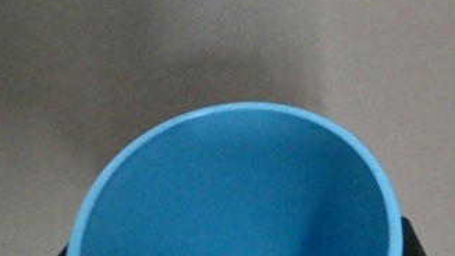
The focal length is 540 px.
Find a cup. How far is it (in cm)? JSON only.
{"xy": [235, 244], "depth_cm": 16.9}
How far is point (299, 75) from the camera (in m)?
0.219
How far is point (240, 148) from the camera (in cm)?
15.6
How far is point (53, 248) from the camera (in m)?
0.196
